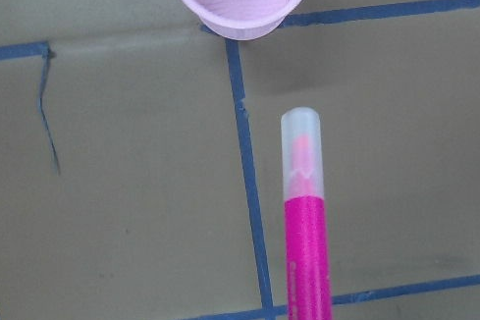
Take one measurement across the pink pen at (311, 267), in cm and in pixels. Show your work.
Real size ≈ 1.4 cm
Endpoints: (287, 269), (328, 266)
Apparent size = √((328 − 287)² + (269 − 266)²) = 41 px
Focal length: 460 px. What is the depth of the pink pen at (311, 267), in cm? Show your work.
Depth = focal length × real size / apparent size = 460 × 1.4 / 41 = 15.7 cm
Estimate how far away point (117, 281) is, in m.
0.399
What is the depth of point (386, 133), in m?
0.388
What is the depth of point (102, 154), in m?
0.374
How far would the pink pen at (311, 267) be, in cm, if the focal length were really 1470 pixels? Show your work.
Depth = focal length × real size / apparent size = 1470 × 1.4 / 41 = 50.2 cm
